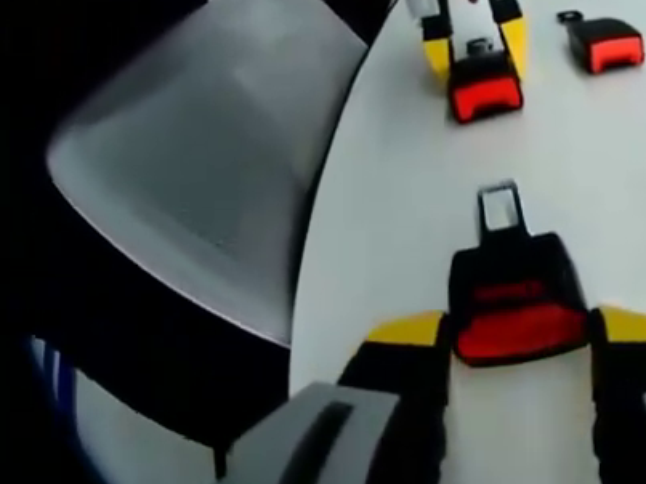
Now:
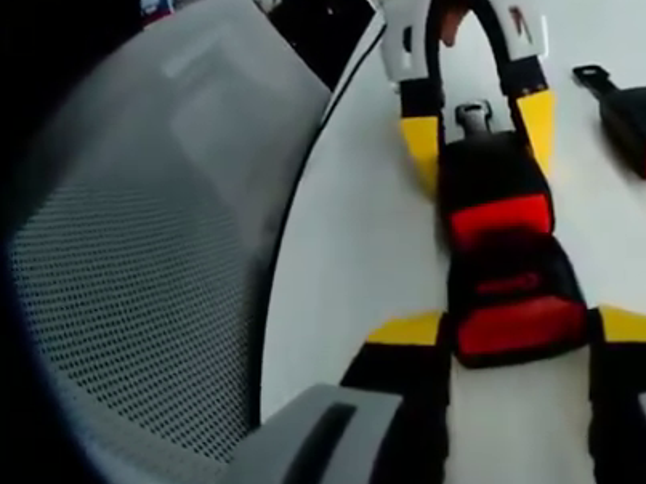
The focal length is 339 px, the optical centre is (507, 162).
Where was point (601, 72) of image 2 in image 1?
[578, 15]
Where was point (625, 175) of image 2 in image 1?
[581, 76]
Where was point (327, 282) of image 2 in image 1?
[366, 150]
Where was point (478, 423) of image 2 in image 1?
[456, 210]
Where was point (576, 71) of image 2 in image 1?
[559, 15]
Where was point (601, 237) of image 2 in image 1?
[554, 108]
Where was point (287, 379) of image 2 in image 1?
[330, 210]
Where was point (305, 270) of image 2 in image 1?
[350, 147]
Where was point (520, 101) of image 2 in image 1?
[503, 26]
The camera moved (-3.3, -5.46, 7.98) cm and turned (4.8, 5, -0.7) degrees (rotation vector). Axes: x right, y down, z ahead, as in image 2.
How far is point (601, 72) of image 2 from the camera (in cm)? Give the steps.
Match in image 1: (578, 15)
Lens distortion: too large to triangulate
Estimated depth ≈ 28.1 cm
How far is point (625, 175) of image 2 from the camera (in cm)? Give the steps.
Match in image 1: (581, 76)
Lens distortion: small
Corrected for the turn = (581, 76) rotated by (-4.8, -5, 0.7) degrees = (550, 107)
Shift in x = 550 - 625 = -75 px
Pixels from centre = 550 - 507 = 43 px
Depth = (focal length × move right - pixels from centre × move ahead) / shift = (339 × (-3.3) - 43 × 7.98) / (-75) = (-1118.7 - 343.14) / (-75) = -1461.84 / (-75) = 19.5 cm
